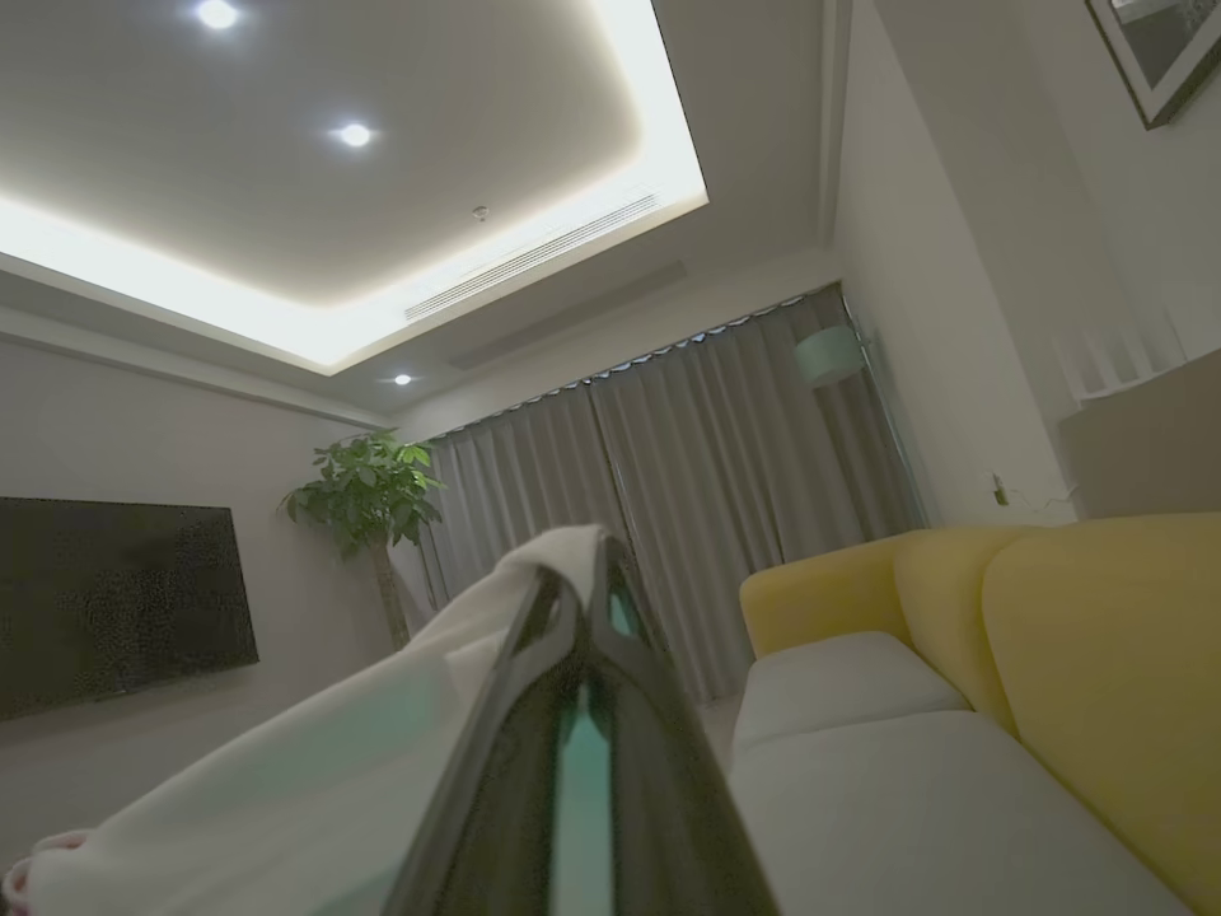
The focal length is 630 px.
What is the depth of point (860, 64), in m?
1.903
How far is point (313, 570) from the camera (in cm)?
330.9
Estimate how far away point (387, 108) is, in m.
2.156
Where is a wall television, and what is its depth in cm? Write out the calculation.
Position in the image: (62, 611)
Edge pixels: (53, 501), (79, 704)
Size in pixels = √((79 - 53)² + (704 - 501)²) = 205 px
Physical size ≈ 70.3 cm
Distance = focal length · physical size / size in pixels = 630 · 70.3 / 205 = 216.0 cm
